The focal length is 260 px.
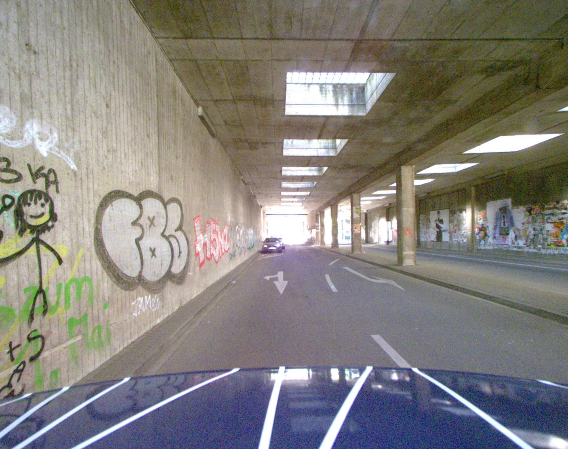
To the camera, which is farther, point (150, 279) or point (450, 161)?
point (450, 161)

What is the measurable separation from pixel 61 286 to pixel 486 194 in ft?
69.3

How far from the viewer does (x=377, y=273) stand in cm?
1033

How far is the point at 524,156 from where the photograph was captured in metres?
11.8

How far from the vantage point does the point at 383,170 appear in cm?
1239

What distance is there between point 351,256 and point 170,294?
13.2 metres

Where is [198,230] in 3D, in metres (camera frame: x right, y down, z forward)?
(-2.26, 0.17, 6.79)

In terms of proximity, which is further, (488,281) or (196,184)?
(488,281)

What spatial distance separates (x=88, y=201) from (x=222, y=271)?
6.81 m

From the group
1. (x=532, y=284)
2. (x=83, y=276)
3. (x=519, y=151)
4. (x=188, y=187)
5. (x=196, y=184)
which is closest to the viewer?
(x=83, y=276)

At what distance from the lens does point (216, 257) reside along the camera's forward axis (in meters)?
8.59

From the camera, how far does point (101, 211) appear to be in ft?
10.1

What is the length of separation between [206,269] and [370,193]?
57.4ft

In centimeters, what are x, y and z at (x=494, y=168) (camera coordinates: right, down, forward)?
(1129, -298, 1414)

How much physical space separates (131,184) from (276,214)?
137 feet

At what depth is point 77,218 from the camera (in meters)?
2.74

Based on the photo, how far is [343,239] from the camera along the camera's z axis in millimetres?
55017

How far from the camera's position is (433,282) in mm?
7684

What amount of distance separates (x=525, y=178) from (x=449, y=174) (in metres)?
3.63

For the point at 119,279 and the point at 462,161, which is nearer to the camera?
the point at 119,279

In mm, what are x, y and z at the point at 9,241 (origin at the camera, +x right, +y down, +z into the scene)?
(-2176, 134, 2021)

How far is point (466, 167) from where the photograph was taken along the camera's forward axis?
14.3m

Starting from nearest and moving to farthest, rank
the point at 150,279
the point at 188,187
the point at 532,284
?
the point at 150,279, the point at 188,187, the point at 532,284
